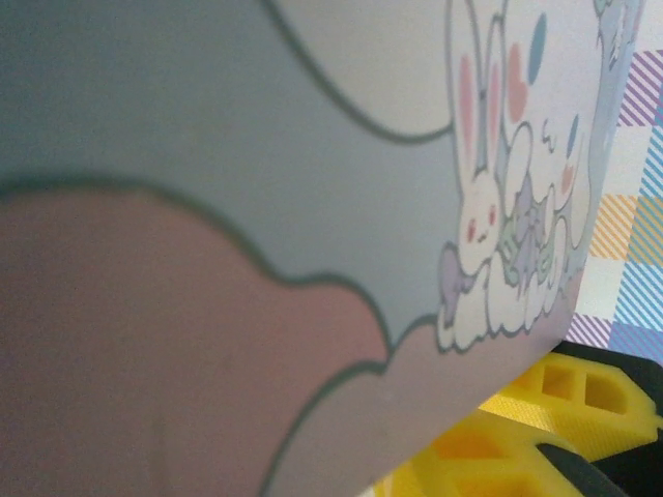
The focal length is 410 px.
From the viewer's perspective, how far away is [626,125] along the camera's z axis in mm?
519

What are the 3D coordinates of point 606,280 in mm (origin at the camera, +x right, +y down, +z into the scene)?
(394, 42, 565)

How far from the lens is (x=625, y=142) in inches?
20.61

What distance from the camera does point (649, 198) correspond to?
1.704 feet

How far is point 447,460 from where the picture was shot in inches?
2.34

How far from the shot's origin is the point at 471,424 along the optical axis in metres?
0.07

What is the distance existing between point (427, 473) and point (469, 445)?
0.048 ft

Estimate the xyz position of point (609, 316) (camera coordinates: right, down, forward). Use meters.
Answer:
(0.403, 0.094, 0.571)

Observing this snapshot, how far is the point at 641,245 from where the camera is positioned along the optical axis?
0.53 metres

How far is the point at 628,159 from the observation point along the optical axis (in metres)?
0.53

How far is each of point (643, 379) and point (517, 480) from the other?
0.08 metres

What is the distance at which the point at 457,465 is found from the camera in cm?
5.8

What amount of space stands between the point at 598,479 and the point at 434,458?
0.02m

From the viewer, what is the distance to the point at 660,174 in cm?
50.8

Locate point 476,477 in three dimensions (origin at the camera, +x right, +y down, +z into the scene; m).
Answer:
(0.021, 0.032, 0.057)
